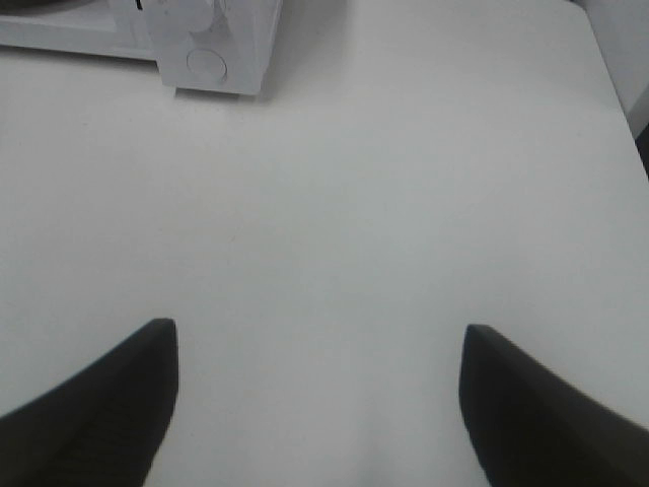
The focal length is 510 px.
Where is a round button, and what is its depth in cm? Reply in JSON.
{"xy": [206, 63], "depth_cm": 40.8}
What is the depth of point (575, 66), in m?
0.474
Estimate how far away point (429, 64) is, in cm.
47.2
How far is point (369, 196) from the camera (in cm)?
38.3
